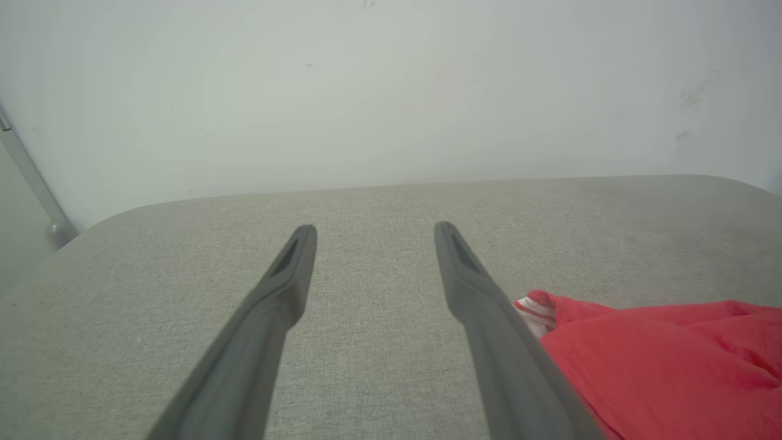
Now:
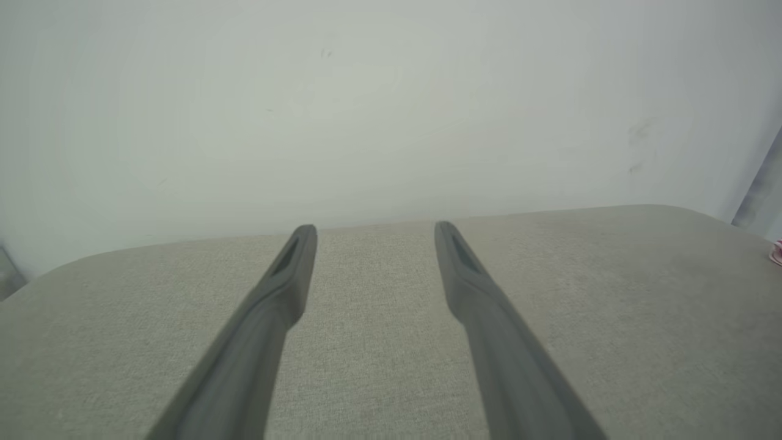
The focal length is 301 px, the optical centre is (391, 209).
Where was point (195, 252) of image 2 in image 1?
[244, 203]
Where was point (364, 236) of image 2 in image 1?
[406, 193]
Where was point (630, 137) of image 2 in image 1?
[681, 102]
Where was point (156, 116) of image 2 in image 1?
[198, 71]
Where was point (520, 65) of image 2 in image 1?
[572, 19]
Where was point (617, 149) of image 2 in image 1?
[666, 114]
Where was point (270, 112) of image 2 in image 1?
[310, 67]
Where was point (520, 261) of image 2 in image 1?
[567, 220]
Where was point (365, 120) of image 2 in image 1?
[405, 76]
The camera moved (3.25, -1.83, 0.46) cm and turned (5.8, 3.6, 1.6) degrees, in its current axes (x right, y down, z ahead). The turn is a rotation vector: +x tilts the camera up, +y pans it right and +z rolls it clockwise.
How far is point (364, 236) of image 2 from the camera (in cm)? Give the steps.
In image 1: (406, 193)
Lens distortion: small
Corrected for the turn = (406, 193) rotated by (-5.8, -3.6, -1.6) degrees = (387, 223)
Disparity in x = 387 - 364 = 23 px
Pixels from centre = 387 - 391 = -4 px
Depth = (focal length * move right - pixels from centre * move ahead) / disparity = (301 * 3.25 - (-4) * 0.46) / 23 = (978.25 - (-1.84)) / 23 = 980.09 / 23 = 42.6 cm
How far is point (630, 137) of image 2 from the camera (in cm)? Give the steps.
In image 1: (681, 102)
Lens distortion: too large to triangulate
Estimated depth ~ 71.3 cm
